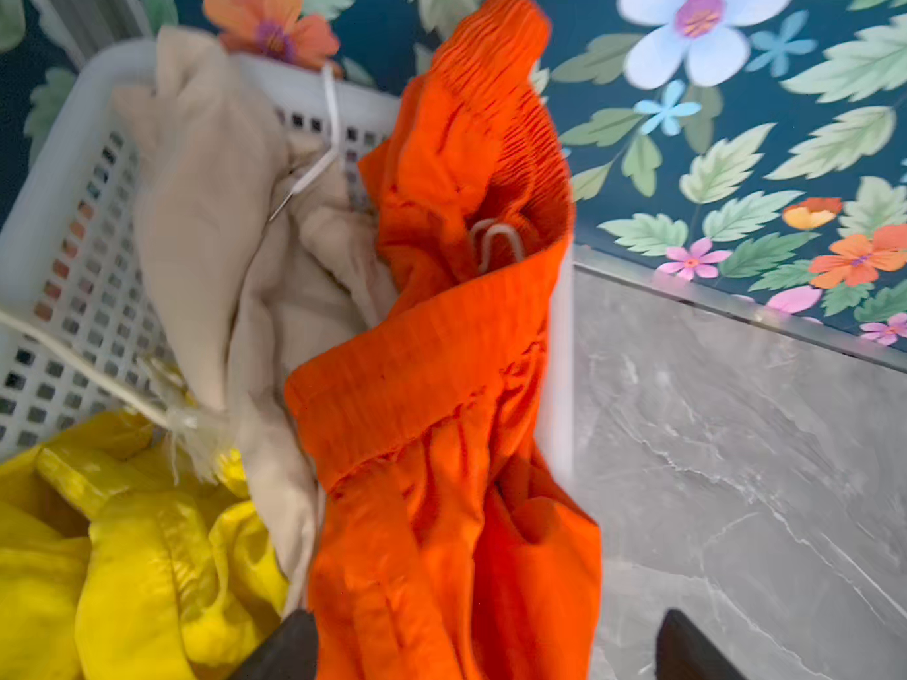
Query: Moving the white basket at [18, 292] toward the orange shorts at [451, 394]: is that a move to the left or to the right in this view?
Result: right
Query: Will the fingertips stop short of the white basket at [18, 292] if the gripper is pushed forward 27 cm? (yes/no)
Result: No.
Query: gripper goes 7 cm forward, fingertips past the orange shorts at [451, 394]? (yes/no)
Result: No.
